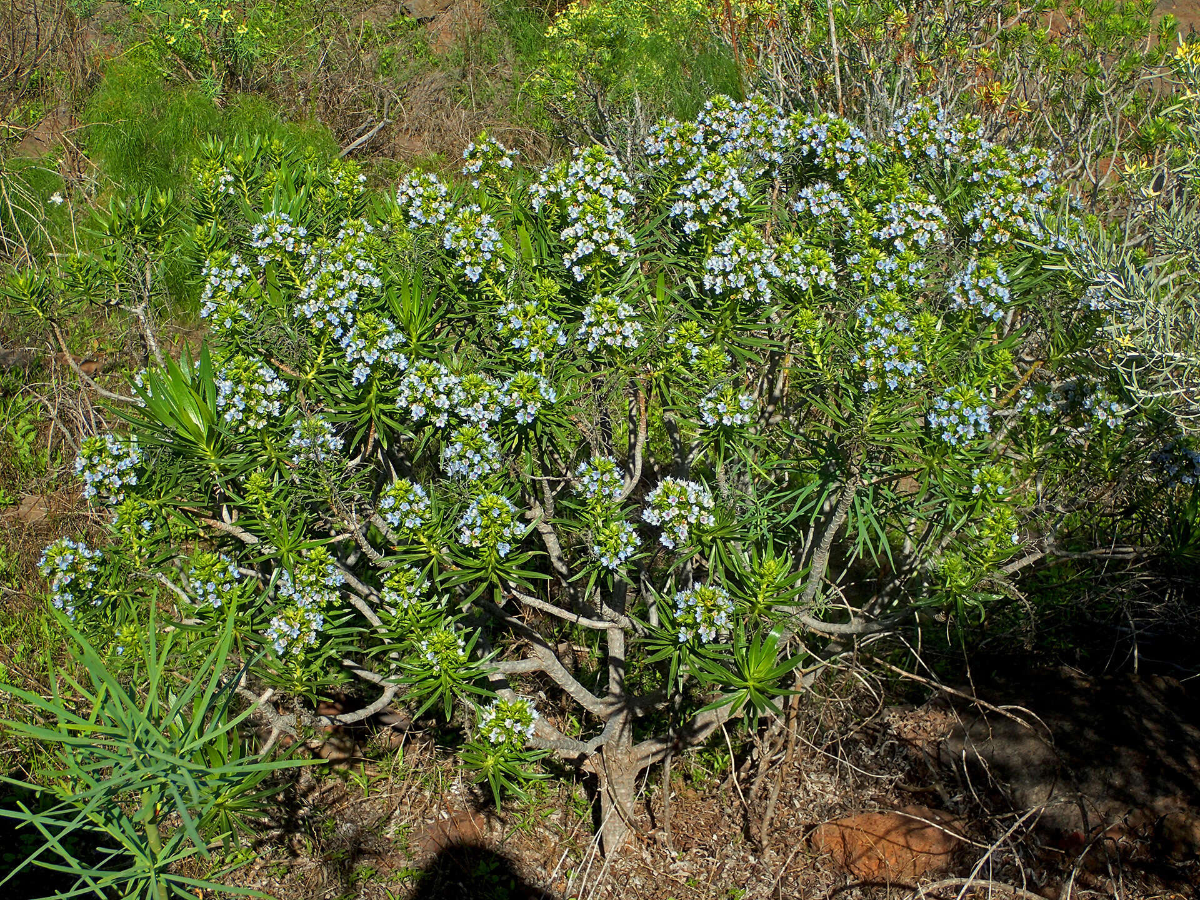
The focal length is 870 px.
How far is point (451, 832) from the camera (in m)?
3.928
